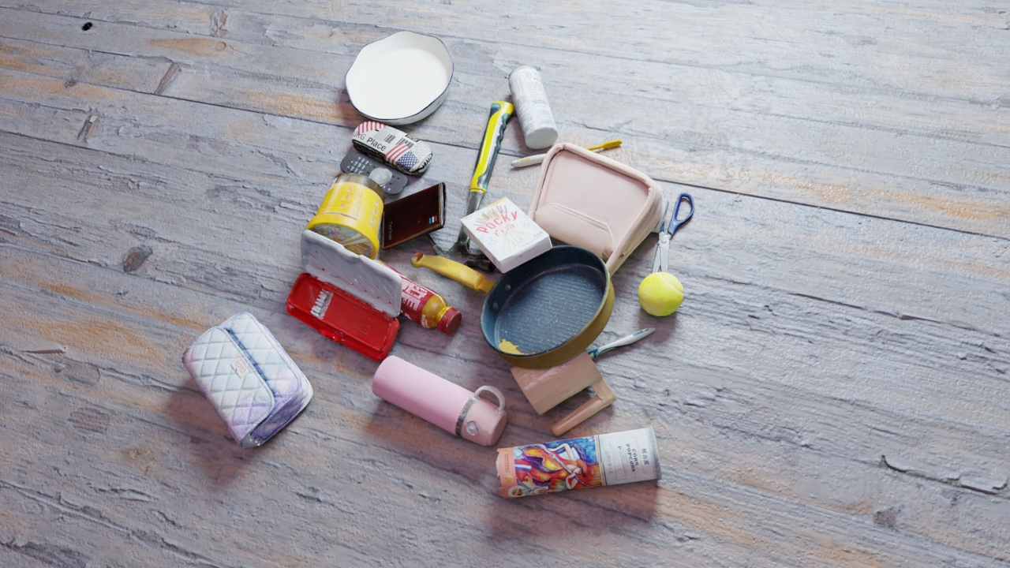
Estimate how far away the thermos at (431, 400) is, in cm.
104.9
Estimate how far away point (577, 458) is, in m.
0.944
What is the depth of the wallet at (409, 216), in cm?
119.7
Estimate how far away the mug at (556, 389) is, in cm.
102.2
